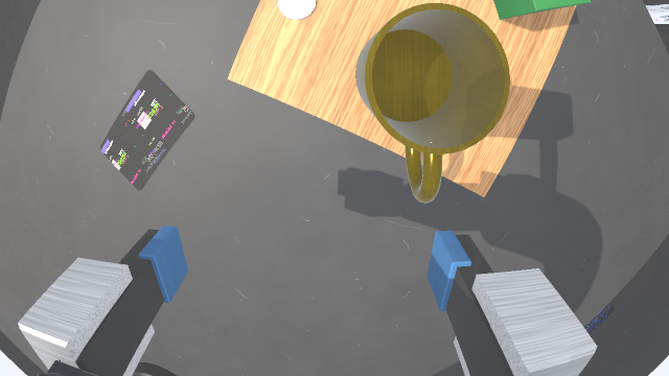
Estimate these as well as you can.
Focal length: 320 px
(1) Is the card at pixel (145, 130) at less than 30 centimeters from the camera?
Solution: Yes.
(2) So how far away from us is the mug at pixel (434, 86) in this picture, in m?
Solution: 0.203 meters.
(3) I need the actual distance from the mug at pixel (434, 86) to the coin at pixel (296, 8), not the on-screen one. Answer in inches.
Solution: 4.1 inches.
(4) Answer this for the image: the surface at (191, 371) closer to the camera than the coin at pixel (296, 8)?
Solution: No.
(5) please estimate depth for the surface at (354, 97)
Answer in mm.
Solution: 211 millimeters.
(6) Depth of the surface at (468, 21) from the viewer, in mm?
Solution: 125 millimeters.
